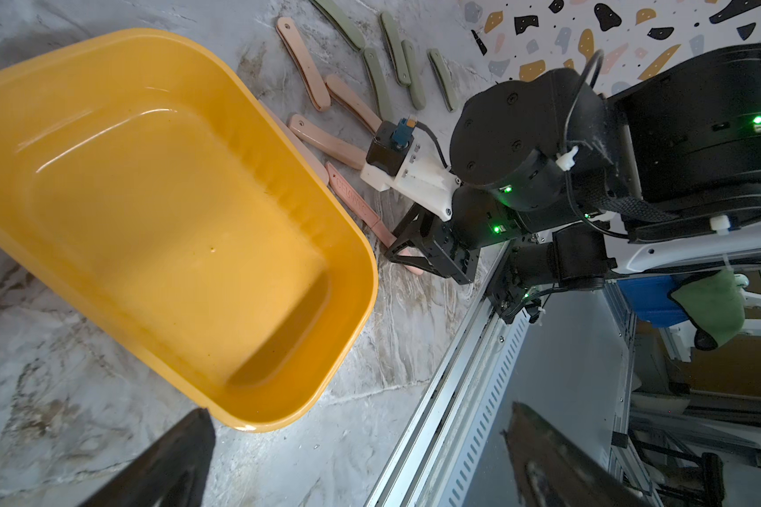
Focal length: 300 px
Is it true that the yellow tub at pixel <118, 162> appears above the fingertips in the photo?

Yes.

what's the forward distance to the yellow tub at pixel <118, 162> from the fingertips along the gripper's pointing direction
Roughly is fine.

16cm.

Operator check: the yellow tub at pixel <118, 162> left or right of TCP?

Left.

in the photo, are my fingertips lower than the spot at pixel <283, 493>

No.

